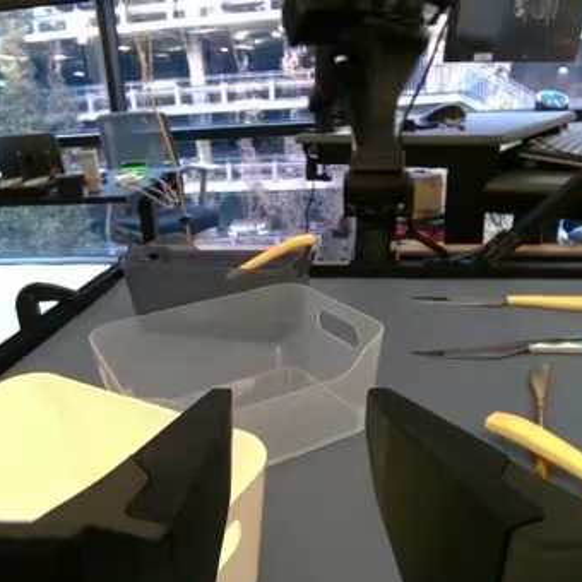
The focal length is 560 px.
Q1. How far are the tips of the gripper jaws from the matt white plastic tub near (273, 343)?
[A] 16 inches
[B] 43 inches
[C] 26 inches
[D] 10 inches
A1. A

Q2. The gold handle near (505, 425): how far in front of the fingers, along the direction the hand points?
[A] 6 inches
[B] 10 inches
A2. B

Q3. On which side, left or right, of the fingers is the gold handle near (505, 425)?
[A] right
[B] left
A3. A

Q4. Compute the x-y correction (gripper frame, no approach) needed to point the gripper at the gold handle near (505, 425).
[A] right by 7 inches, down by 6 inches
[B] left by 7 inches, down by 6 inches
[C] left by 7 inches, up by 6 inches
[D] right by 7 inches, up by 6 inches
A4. A

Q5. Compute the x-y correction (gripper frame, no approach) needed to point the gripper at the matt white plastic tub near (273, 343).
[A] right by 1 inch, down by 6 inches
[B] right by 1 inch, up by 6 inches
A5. A

